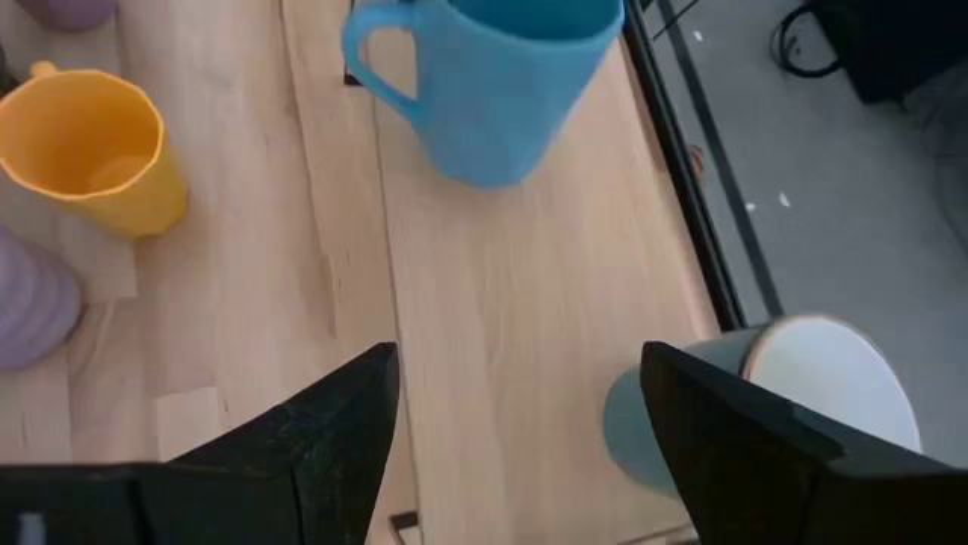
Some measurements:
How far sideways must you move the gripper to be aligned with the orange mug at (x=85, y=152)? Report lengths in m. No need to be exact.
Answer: 0.30 m left
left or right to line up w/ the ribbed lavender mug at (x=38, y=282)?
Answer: left
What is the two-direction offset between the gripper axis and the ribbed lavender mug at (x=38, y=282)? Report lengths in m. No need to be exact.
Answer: 0.28 m left; 0.05 m down
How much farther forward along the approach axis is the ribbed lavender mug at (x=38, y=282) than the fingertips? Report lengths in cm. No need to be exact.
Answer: 18 cm
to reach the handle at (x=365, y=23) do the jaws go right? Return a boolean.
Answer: false
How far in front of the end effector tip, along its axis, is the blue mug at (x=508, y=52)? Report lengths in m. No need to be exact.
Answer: 0.12 m
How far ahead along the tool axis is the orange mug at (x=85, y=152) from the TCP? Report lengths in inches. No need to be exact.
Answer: 11 in
